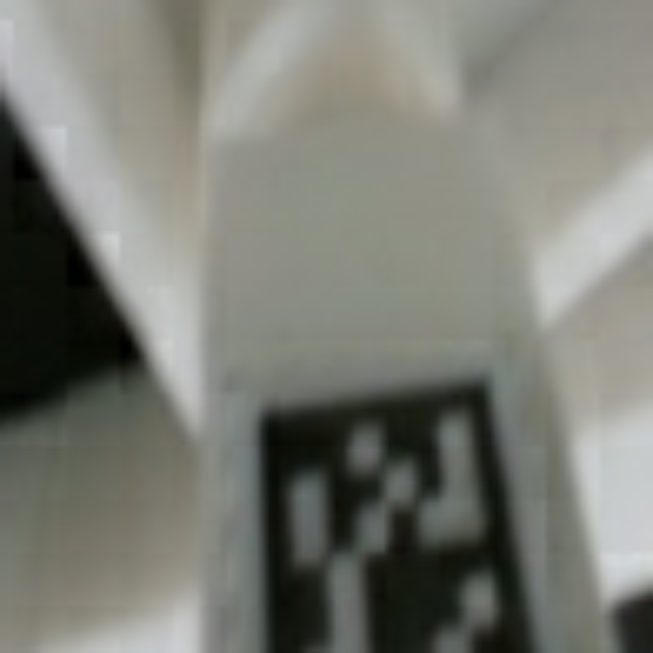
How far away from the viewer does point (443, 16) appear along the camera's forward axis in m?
0.135

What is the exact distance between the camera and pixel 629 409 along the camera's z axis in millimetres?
151

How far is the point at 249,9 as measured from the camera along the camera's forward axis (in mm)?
131

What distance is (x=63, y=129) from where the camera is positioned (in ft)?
0.442

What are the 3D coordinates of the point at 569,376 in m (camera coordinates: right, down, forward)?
(0.035, 0.004, 0.151)

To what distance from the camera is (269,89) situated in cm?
12.7

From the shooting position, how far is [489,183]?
0.365 ft

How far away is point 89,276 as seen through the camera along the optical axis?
0.169 m

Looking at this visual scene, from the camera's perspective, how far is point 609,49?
15.1 cm

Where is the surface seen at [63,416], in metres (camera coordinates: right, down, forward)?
(-0.044, 0.008, 0.177)

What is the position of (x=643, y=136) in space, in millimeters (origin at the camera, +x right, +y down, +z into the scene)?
(44, -15, 144)

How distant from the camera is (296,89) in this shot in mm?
127
